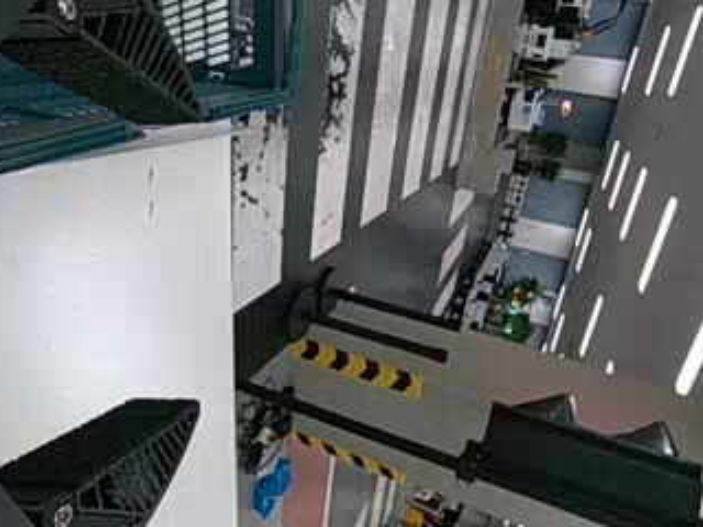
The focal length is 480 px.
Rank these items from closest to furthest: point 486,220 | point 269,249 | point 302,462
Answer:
point 269,249 → point 302,462 → point 486,220

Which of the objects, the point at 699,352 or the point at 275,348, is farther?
the point at 699,352

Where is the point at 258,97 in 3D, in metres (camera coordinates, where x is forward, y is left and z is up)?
(0.393, 0.076, 0.136)

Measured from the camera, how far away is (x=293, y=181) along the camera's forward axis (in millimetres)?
2358

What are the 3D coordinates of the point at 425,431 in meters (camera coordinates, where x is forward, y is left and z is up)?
(2.636, -0.413, -0.938)

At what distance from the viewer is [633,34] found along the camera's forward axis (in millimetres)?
11552

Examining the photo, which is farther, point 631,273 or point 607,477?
point 631,273

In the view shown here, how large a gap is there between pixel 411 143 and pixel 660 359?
3.216 metres

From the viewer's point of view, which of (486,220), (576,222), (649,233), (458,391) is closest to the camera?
(458,391)

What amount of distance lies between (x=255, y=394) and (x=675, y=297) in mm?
4434

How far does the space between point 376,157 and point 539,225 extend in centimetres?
1147.7

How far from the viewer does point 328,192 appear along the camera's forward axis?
2.761m

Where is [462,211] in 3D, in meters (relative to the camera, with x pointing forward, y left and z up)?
(7.529, -1.779, 0.827)

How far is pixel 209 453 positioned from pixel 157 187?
0.457 m

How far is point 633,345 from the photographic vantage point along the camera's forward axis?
544.7 cm

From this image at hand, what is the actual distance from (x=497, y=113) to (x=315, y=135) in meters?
4.991

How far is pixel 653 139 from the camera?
287.06 inches

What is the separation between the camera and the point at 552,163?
12.911 m

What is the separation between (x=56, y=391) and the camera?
481 millimetres

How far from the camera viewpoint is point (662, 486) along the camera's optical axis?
4.966 feet

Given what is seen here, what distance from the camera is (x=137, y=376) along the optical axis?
0.578m

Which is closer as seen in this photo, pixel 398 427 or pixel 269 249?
pixel 269 249

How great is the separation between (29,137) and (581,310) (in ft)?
34.046
